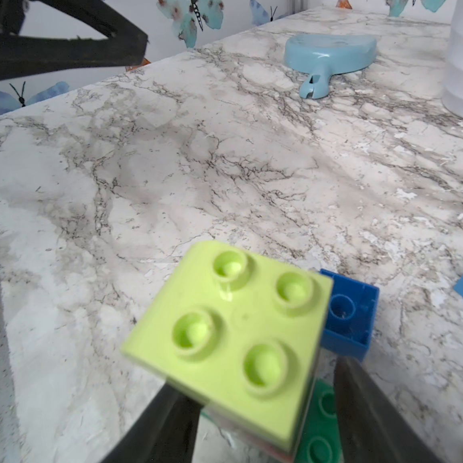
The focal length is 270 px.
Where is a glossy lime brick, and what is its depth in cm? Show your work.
Pixel: (225, 334)
Edge pixels: (164, 285), (313, 367)
Size in pixels = √((313 − 164)² + (367 − 285)²) = 170 px
Actual size ≈ 3.9 cm
Distance = focal length × actual size ÷ size in pixels = 270 × 3.9 ÷ 170 = 6.2 cm
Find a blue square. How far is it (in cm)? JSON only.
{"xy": [346, 337], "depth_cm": 13.2}
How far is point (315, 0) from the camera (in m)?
0.66
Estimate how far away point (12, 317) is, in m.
0.18
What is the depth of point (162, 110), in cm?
35.2
